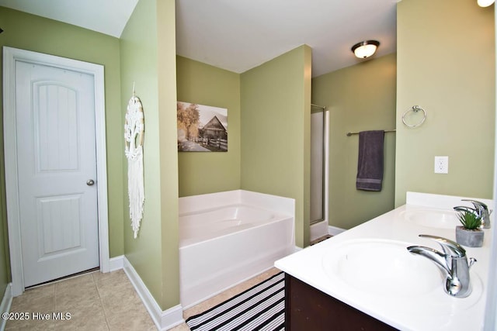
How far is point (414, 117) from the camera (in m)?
1.626
